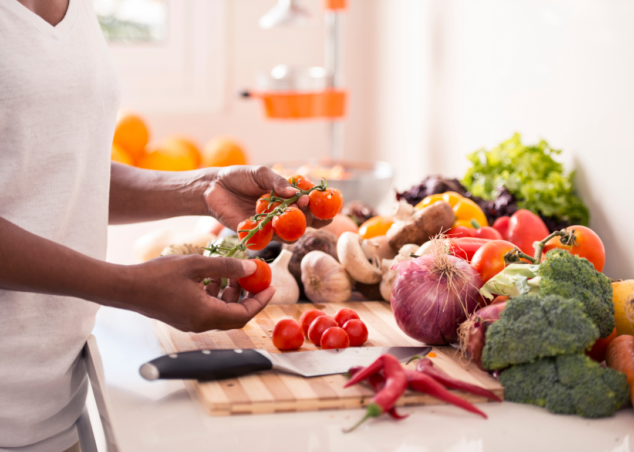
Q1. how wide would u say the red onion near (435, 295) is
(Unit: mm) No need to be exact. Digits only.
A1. 95

